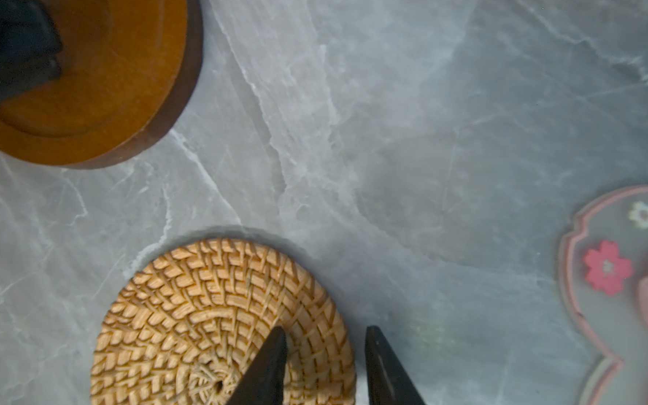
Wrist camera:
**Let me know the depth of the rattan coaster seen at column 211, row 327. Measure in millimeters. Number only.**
100

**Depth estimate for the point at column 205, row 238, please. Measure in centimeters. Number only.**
10.7

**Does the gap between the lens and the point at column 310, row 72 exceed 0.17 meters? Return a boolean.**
false

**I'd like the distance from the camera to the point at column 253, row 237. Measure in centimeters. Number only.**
10.6

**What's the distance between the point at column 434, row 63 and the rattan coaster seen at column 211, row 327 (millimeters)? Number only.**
136

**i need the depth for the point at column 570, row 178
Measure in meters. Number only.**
0.097

